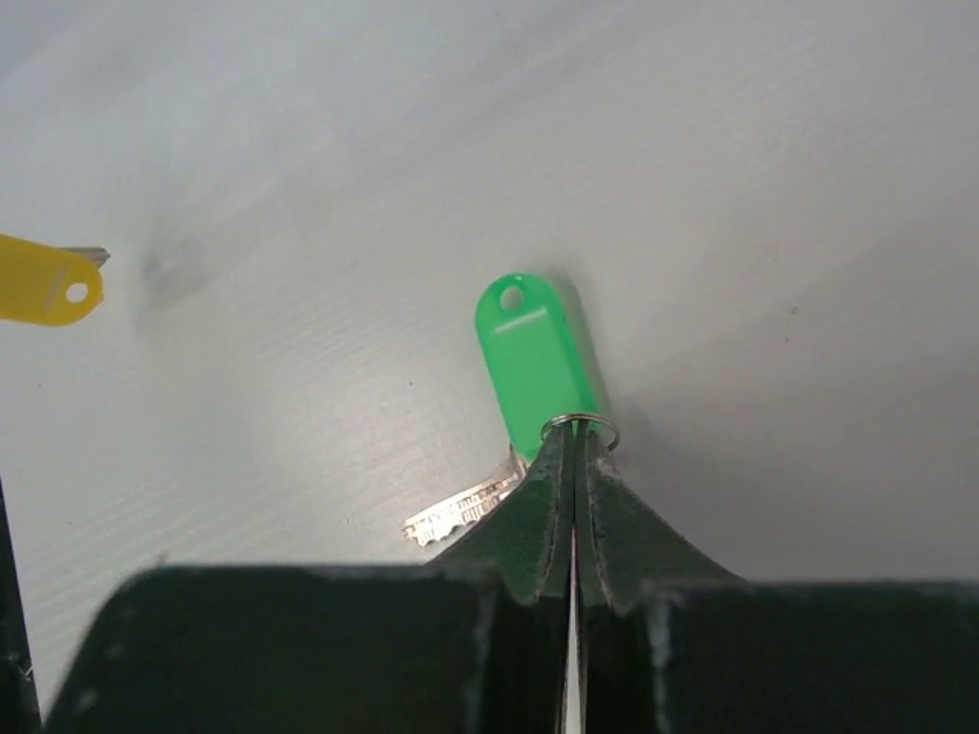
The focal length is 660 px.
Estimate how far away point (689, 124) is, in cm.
16.9
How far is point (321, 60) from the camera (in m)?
0.20
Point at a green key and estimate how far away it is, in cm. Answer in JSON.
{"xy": [536, 367], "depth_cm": 16.0}
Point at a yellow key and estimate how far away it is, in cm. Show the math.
Position in the image: (3, 272)
Opposite edges: (11, 319), (17, 238)
Size in pixels = sqrt((17 - 11)**2 + (319 - 238)**2) = 81 px
Actual size ~ 2.3 cm
Depth = focal length * actual size / size in pixels = 660 * 2.3 / 81 = 18.7 cm
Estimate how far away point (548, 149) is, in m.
0.18
